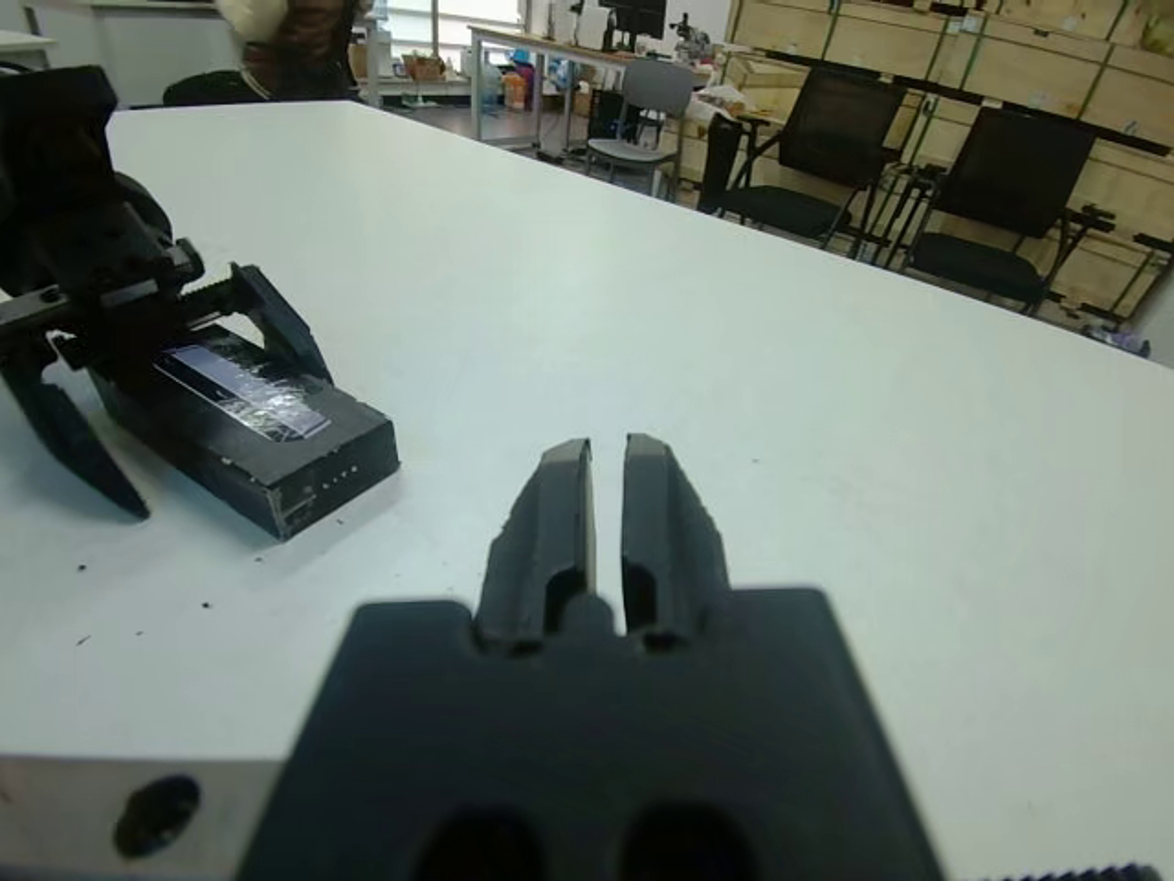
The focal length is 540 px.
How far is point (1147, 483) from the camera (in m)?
0.32
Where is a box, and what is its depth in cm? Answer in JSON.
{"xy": [266, 435], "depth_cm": 19.6}
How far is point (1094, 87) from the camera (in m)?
2.01
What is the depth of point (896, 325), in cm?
47.5
